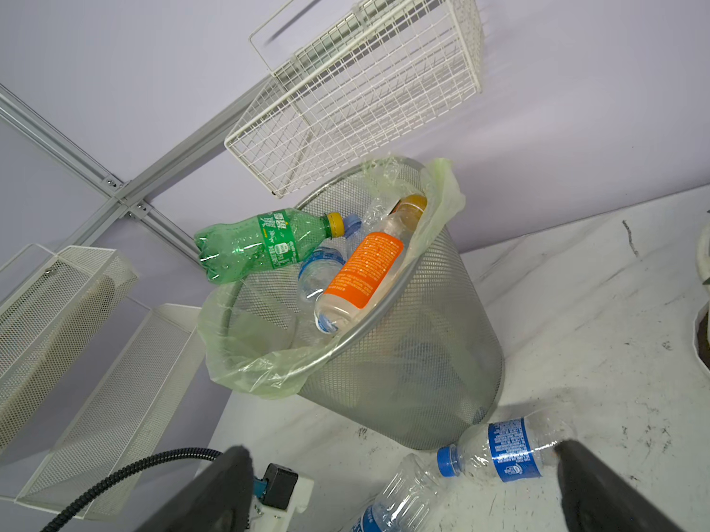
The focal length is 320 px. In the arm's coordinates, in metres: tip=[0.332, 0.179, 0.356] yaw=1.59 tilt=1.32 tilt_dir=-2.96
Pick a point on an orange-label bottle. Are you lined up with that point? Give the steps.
Orange-label bottle: pixel (356, 281)
Where the gripper would land if lowered vertically: below the image
Error right in the image ≈ -0.074 m
Error up in the image ≈ 0.157 m
Image right, in the arm's axes = (cos(yaw), sin(yaw)) = (cos(1.59), sin(1.59)) = (-0.019, 1.000)
Image up, in the arm's axes = (-sin(yaw), cos(yaw)) = (-1.000, -0.019)
Move = error right × image right + error up × image up = -0.074 × (-0.019, 1.000) + 0.157 × (-1.000, -0.019) = (-0.156, -0.077) m
New position = tip + move = (0.332, 0.179) + (-0.156, -0.077) = (0.176, 0.102) m
Length of the move = √((-0.156)² + (-0.077)²) = 0.174 m
Lined up (within 0.02 m)? 0.174 ≥ 0.02, so no
